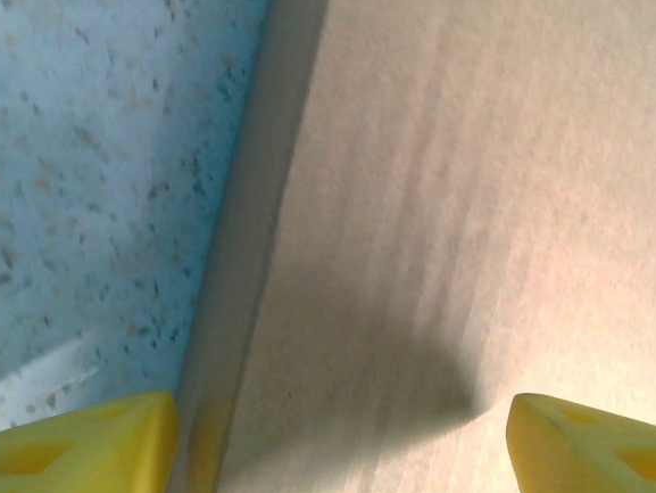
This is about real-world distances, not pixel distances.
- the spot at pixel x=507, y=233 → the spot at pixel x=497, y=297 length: 14 millimeters
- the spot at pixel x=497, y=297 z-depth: 96 millimeters
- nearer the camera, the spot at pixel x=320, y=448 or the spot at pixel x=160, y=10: the spot at pixel x=320, y=448
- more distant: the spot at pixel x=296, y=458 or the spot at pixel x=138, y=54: the spot at pixel x=138, y=54
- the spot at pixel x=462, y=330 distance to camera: 94 millimeters
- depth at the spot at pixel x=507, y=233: 96 millimeters
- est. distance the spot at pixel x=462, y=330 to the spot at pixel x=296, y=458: 42 millimeters
